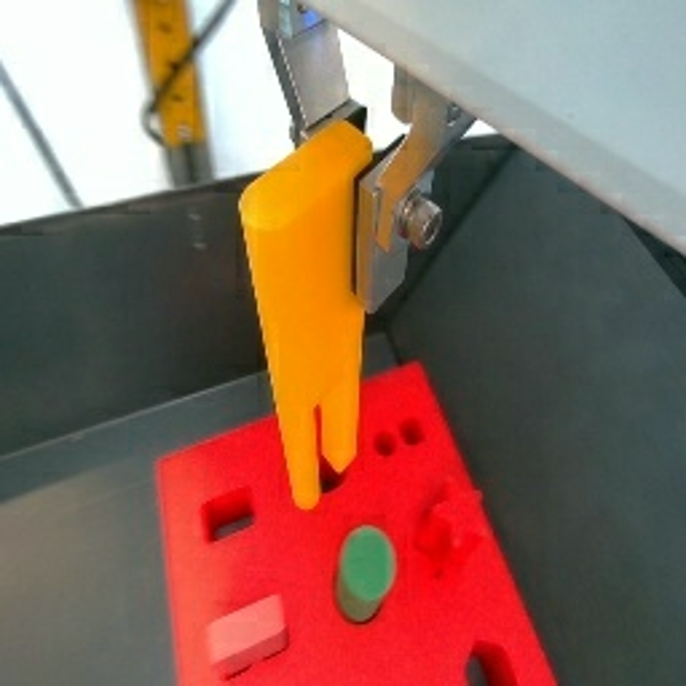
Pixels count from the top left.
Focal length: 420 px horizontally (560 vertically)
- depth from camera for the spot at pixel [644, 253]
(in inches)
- 12.0in
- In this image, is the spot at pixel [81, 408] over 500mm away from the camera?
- no
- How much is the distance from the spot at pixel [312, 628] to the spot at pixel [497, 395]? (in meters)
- 0.207m
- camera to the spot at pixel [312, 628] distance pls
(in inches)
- 10.9in
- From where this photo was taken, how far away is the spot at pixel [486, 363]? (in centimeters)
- 37.1cm
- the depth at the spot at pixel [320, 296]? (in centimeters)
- 14.1cm
